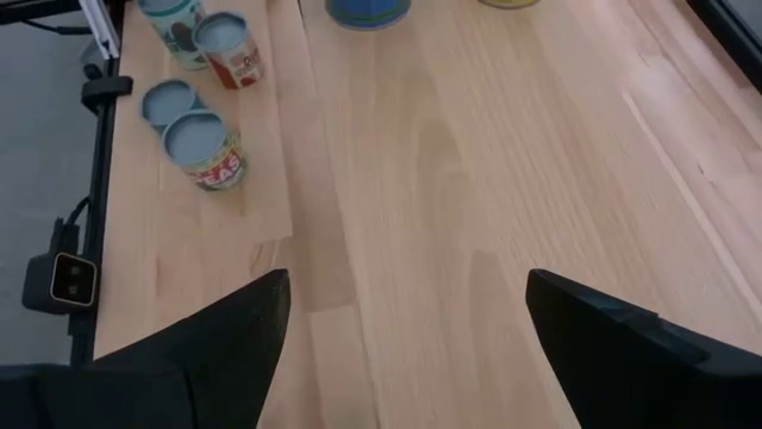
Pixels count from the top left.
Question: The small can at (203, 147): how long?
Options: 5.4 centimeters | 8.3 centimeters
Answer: 8.3 centimeters

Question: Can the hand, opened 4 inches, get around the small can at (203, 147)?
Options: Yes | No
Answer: Yes

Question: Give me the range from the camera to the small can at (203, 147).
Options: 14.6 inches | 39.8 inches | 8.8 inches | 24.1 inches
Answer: 14.6 inches

